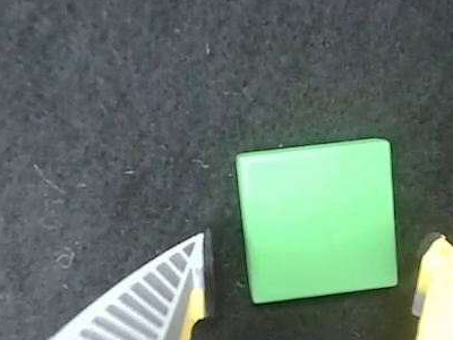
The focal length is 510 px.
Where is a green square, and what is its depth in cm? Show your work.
Location: (314, 214)
Endpoints: (243, 229), (395, 212)
Span in pixels = √((395 - 243)² + (229 - 212)²) = 153 px
Physical span ≈ 3.8 cm
Depth = focal length × physical span / span in pixels = 510 × 3.8 / 153 = 12.7 cm
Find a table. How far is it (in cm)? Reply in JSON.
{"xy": [57, 78], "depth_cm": 12.9}
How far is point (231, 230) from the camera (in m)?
0.136
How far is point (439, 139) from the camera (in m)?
0.137
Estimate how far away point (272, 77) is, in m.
0.132
